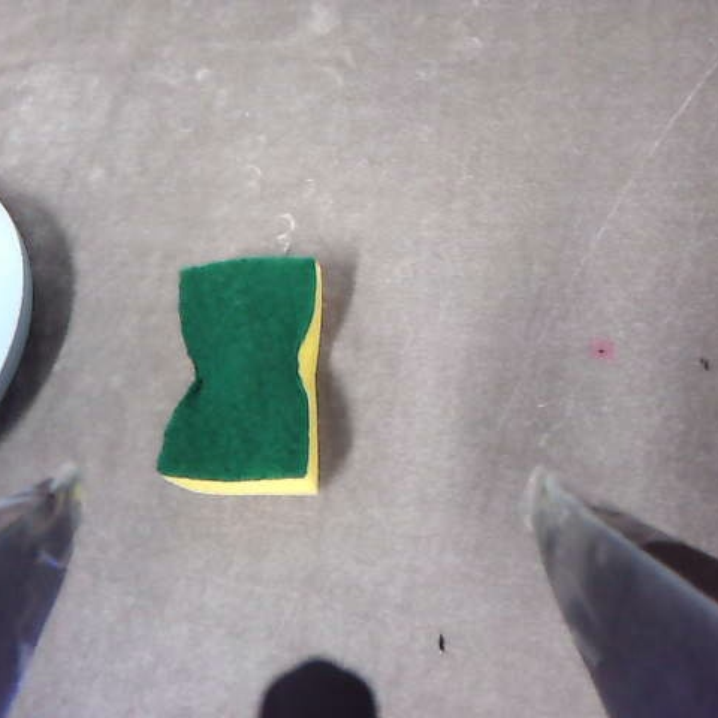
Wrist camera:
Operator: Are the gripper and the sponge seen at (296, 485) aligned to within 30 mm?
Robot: No
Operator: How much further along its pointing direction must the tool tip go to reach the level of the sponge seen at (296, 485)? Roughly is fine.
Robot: About 121 mm
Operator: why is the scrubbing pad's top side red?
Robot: It's not red, it's green.
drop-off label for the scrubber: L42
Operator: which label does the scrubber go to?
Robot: The scrubber goes to L42.
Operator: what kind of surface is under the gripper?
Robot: It's a flat greyish-beige surface with a few scuffs and small dark marks.
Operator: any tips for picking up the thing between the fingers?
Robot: Grip it gently across its narrow waist, since it's soft and will squash.
